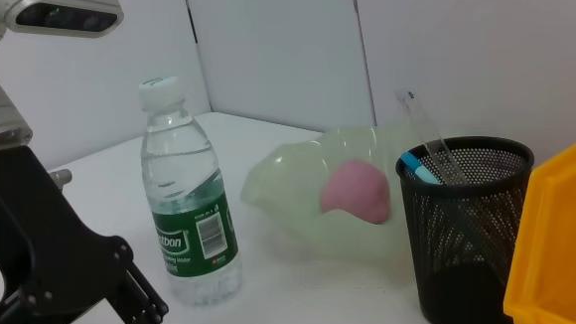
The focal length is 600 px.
[request] Work out how long the bottle is.
[reply] 17.9 centimeters
[request] i need the depth for the peach
[reply] 52.7 centimeters
[request] Width across the bottle, please.
[reply] 5.7 centimeters
[request] Which is the closer of the two, the fruit plate or the bottle?
[reply] the bottle
[request] For the log: distance between the fruit plate located at (283,187) and the bottle located at (186,202)?
[reply] 16.0 centimeters
